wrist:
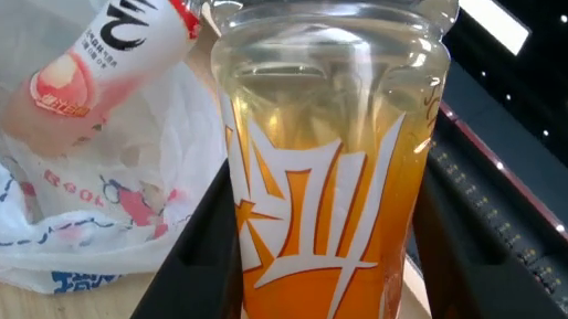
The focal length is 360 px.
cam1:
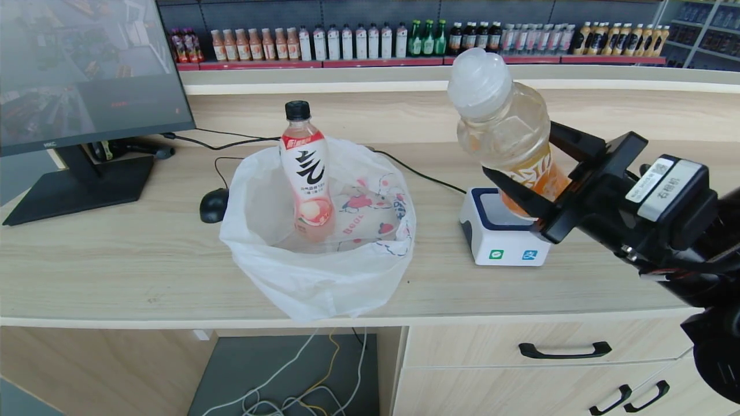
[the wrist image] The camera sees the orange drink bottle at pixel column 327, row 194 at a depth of 7.9 centimeters.
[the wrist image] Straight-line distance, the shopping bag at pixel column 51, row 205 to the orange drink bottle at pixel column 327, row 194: 28.3 centimeters.
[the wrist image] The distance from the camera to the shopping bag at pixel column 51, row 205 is 28.8 centimeters.
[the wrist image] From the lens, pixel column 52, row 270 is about 22.2 centimeters away.
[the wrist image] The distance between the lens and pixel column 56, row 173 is 31.8 centimeters.
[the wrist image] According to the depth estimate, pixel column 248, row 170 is 8.4 centimeters from the camera.
